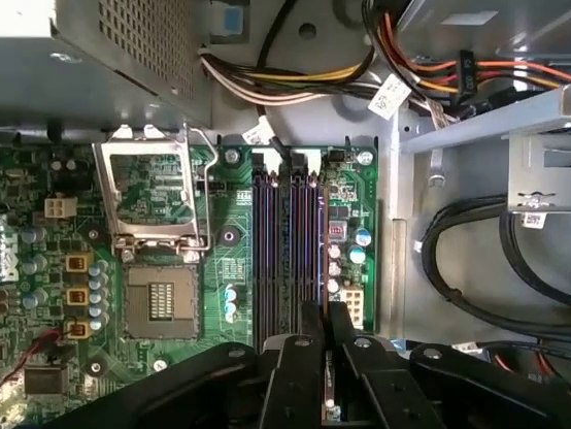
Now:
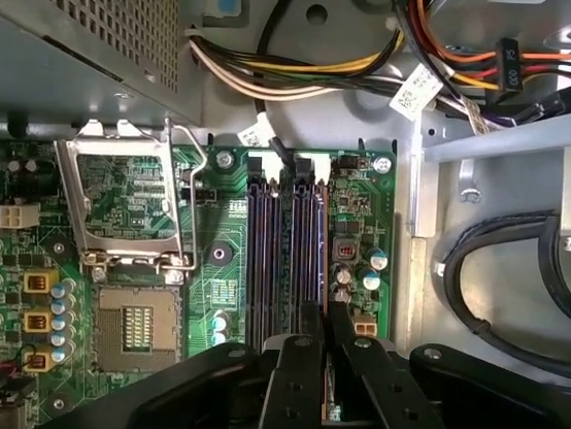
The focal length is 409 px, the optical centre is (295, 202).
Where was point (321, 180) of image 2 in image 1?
[313, 172]
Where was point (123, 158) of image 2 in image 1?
[146, 157]
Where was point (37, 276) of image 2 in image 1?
[77, 258]
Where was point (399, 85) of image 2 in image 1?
[376, 90]
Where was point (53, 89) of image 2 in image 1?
[103, 103]
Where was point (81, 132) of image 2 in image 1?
[114, 136]
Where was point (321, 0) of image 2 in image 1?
[310, 19]
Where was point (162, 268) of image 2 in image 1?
[181, 249]
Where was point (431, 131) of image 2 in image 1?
[406, 128]
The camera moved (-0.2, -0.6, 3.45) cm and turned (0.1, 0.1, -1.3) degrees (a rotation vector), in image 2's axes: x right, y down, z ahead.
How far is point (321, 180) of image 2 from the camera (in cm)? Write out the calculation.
In image 1: (313, 172)
Lens distortion: small
Without the rotation = (313, 172) rotated by (-0.1, -0.1, 1.3) degrees = (313, 173)
Parallax in x = 313 - 321 = -8 px, too small to triangulate
Depth by eye ≈ 17.2 cm
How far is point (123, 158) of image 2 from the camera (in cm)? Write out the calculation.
In image 1: (146, 157)
Lens distortion: small
Without the rotation = (146, 157) rotated by (-0.1, -0.1, 1.3) degrees = (146, 154)
Parallax in x = 146 - 123 = 23 px
Pixels from centre = 146 - 295 = -149 px
Depth = (focal length × move right - pixels from centre × move ahead) / parallax = (409 × (-0.2) - (-149) × 3.45) / 23 = (-81.8 - (-514.05)) / 23 = 432.25 / 23 = 18.8 cm
